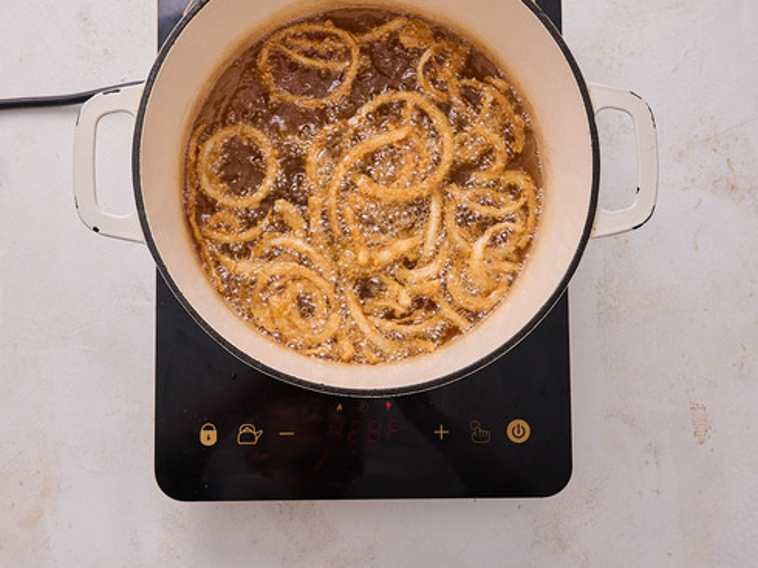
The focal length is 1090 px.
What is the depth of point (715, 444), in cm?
77.1
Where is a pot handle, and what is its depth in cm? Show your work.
Location: (88, 163)
Opposite edges: (101, 93), (101, 232)
Apparent span = 232 − 93 = 139 px
Real span ≈ 7.8 cm
Depth = focal length × real span / apparent span = 1090 × 7.8 / 139 = 61.2 cm
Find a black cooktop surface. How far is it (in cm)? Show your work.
Location: (341, 431)
Opposite edges: (160, 352), (568, 444)
Apparent span = √((568 − 160)² + (444 − 352)²) = 418 px
Real span ≈ 27.4 cm
Depth = focal length × real span / apparent span = 1090 × 27.4 / 418 = 71.4 cm
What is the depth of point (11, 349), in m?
0.767
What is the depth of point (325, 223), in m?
0.668
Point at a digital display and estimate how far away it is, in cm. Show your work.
Location: (362, 431)
Opposite edges: (327, 431), (398, 429)
Apparent span = √((398 − 327)² + (431 − 429)²) = 71 px
Real span ≈ 4.6 cm
Depth = focal length × real span / apparent span = 1090 × 4.6 / 71 = 70.6 cm
